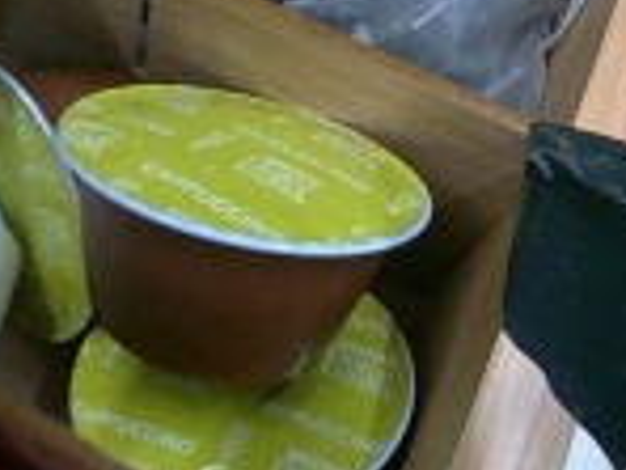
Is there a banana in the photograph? No, there is no banana in the photograph.
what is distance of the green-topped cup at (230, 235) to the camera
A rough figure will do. The green-topped cup at (230, 235) sits about 0.11 meters away.
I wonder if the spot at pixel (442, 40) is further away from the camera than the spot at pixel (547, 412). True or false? true
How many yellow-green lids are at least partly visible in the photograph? Three yellow-green lids are at least partly visible.
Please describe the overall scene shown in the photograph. Several brown capsules with yellow-green printed lids are gathered in a wooden compartment, with one resting on top of another. A greyish, plastic-looking material is visible beyond the compartment at the top. A dark object extends into view along the right side.
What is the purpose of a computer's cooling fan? A cooling fan moves air through the computer to carry heat away from its components.
